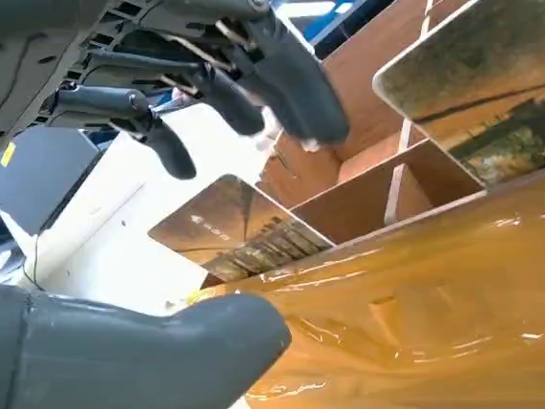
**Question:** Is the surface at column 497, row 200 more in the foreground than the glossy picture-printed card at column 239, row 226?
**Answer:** Yes

